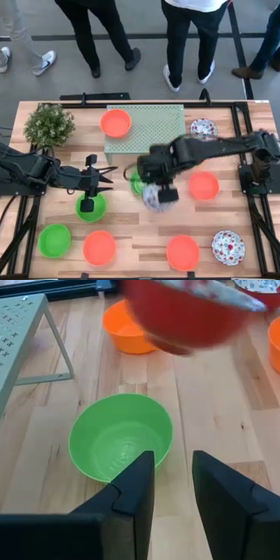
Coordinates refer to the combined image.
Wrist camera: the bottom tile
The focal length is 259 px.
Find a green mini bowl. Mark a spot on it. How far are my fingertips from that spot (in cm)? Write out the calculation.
Where the fingertips would meet: pixel (175, 464), depth ≈ 11.0 cm
Green mini bowl: pixel (120, 436), depth ≈ 33.9 cm
Ahead = object depth - fingertip depth = 33.9 - 11.0 = 22.9 cm
Right of the fingertips ≈ -5.1 cm
Down from the fingertips ≈ 0.3 cm
Distance = √(ahead² + right² + down²) = √(22.9² + (-5.1)² + 0.3²) = 23.5 cm
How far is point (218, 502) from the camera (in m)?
0.077
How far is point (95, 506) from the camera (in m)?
0.062
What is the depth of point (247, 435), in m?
0.322
